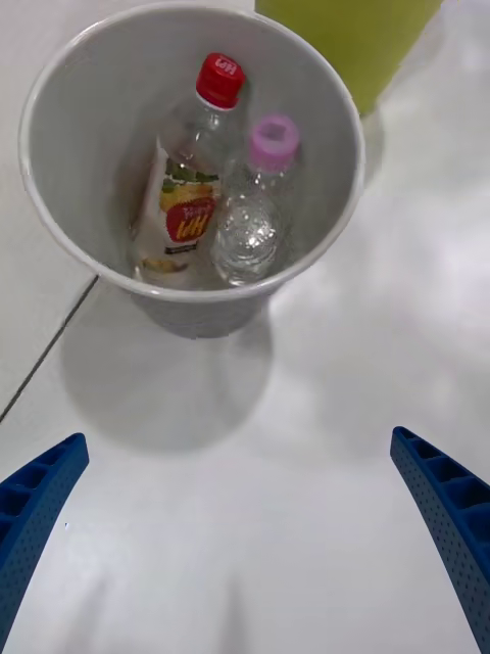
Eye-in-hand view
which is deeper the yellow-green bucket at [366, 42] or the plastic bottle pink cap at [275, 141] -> the yellow-green bucket
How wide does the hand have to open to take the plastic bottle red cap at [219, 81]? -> 3.1 centimeters
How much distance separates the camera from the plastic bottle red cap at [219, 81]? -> 28.2 centimeters
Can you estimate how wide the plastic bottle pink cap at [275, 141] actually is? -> 3.1 centimeters
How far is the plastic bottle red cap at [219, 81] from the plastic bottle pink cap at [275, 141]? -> 7.0 centimeters
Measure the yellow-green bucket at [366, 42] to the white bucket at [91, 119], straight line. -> 26.5 centimeters
